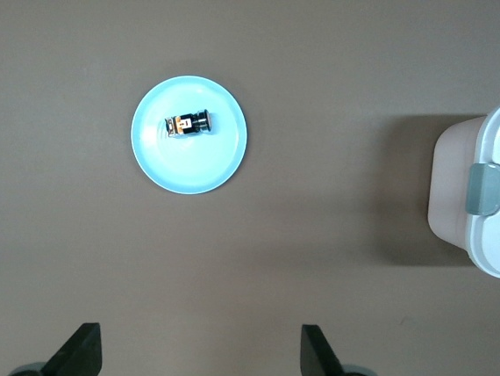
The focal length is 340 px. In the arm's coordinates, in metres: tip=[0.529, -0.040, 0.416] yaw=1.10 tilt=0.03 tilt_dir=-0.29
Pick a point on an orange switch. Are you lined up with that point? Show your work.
Orange switch: at (189, 124)
Spot straight below the gripper: (214, 221)
Gap right in the picture ≈ -0.035 m
Gap up in the picture ≈ 0.157 m
Picture right, in the arm's axes = (cos(yaw), sin(yaw)) = (cos(1.10), sin(1.10)) = (0.454, 0.891)
Picture up, in the arm's axes = (-sin(yaw), cos(yaw)) = (-0.891, 0.454)
Move = gap right × picture right + gap up × picture up = -0.035 × (0.454, 0.891) + 0.157 × (-0.891, 0.454) = (-0.156, 0.040) m
Goal = tip + move = (0.529, -0.040) + (-0.156, 0.040) = (0.373, 0.000) m
Length of the move = √((-0.156)² + 0.040²) = 0.161 m
Lined up (within 0.02 m)? 0.161 ≥ 0.02, so no
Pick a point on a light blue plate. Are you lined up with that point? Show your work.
Light blue plate: at (219, 168)
Spot straight below the gripper: (214, 221)
Gap right in the picture ≈ 0.011 m
Gap up in the picture ≈ 0.090 m
Picture right, in the arm's axes = (cos(yaw), sin(yaw)) = (cos(1.10), sin(1.10)) = (0.454, 0.891)
Picture up, in the arm's axes = (-sin(yaw), cos(yaw)) = (-0.891, 0.454)
Move = gap right × picture right + gap up × picture up = 0.011 × (0.454, 0.891) + 0.090 × (-0.891, 0.454) = (-0.075, 0.051) m
Goal = tip + move = (0.529, -0.040) + (-0.075, 0.051) = (0.454, 0.011) m
Length of the move = √((-0.075)² + 0.051²) = 0.091 m
Lined up (within 0.02 m)? 0.091 ≥ 0.02, so no
